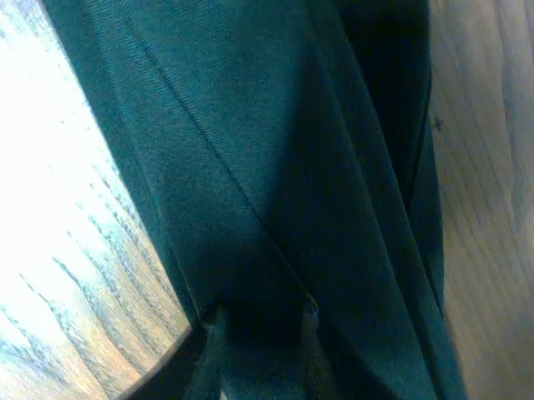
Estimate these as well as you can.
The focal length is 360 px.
* **the dark fabric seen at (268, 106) from fingertips, gripper axes:** right by 0 inches, up by 2 inches, forward by 2 inches
